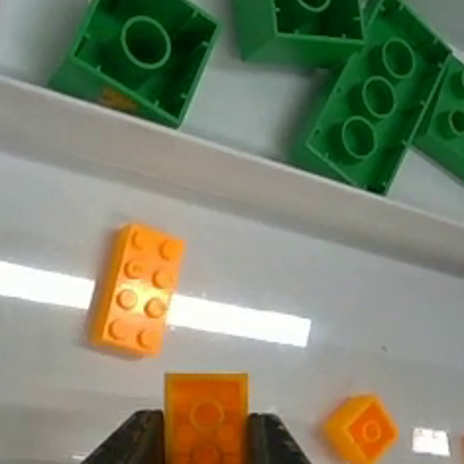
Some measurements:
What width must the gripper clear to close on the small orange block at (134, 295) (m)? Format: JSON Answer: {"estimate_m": 0.017}
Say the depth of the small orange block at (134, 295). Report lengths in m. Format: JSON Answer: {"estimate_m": 0.199}
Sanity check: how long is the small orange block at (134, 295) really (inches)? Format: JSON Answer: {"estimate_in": 1.3}
